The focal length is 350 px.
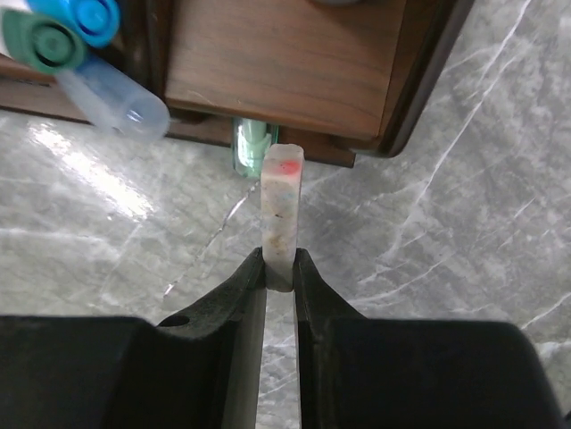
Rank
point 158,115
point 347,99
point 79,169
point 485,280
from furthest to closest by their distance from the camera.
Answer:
1. point 485,280
2. point 79,169
3. point 347,99
4. point 158,115

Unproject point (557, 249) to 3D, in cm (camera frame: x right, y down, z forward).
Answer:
(17.6, 2.5, 23.1)

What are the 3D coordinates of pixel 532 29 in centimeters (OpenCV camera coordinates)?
(13.7, -10.4, 19.8)

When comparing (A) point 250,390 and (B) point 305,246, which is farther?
(B) point 305,246

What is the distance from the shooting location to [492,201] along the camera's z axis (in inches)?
8.60

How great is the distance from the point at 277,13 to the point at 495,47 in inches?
6.18

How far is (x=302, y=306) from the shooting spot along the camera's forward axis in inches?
3.39

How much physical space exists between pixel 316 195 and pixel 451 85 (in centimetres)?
10.0

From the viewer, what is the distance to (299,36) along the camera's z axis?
0.346ft

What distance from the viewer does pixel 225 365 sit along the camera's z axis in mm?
61

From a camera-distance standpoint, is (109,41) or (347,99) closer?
(109,41)

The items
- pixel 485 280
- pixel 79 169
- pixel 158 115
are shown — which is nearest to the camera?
pixel 158 115

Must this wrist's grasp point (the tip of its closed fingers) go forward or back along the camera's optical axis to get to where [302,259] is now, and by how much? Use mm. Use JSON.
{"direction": "back", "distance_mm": 22}

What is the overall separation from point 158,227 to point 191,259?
0.087ft

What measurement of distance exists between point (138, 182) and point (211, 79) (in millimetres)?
111

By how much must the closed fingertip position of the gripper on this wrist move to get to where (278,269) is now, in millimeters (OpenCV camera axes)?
(0, 3, -14)

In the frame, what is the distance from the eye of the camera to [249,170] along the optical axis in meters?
0.176

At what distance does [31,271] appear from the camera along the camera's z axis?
200 millimetres

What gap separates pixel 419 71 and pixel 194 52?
0.214 feet

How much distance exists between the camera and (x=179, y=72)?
104mm

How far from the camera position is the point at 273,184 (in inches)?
4.42

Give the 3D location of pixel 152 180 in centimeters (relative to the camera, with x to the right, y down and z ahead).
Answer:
(-7.8, -1.8, 19.6)

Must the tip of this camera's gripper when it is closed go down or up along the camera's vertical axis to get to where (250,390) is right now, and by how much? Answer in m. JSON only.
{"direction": "down", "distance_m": 0.029}

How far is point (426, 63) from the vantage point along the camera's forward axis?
95mm

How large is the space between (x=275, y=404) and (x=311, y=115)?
20.3 cm

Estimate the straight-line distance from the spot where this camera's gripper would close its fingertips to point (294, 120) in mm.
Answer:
61

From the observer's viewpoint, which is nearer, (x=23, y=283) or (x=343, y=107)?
(x=343, y=107)
